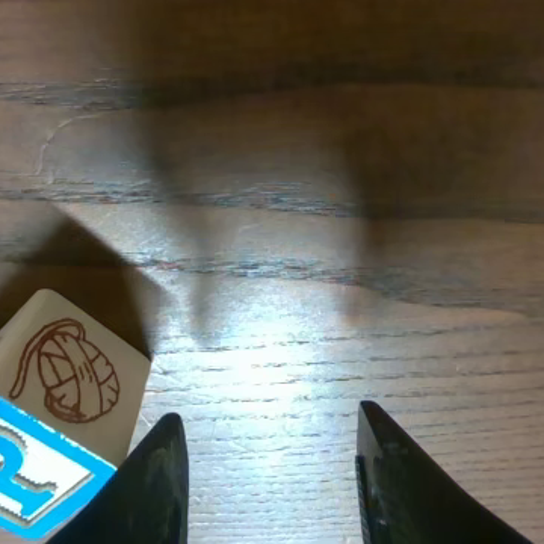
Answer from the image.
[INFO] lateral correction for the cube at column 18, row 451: left
